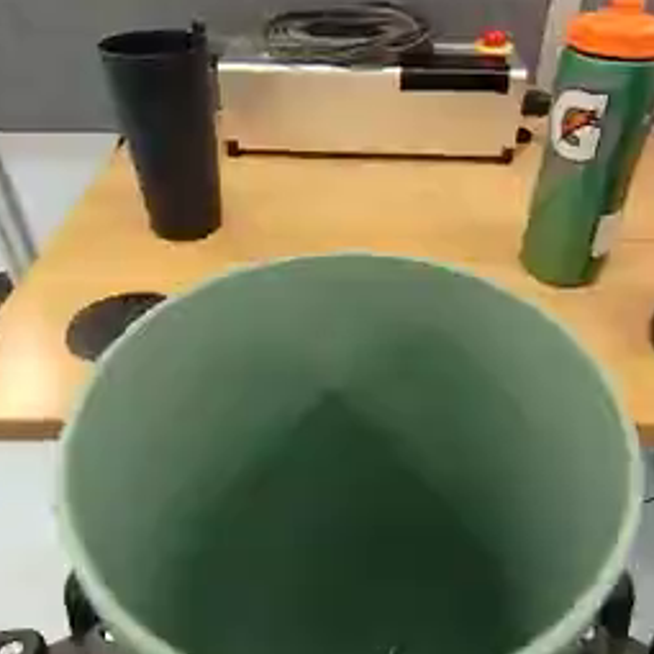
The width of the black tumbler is eight centimetres.
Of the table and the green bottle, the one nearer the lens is the green bottle.
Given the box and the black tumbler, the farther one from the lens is the box.
